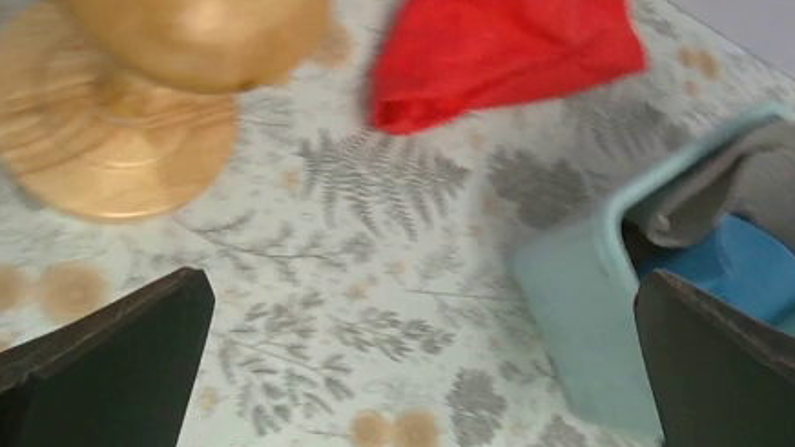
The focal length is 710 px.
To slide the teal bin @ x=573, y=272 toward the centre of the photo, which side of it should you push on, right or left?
right

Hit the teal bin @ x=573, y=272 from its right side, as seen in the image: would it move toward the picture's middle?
yes

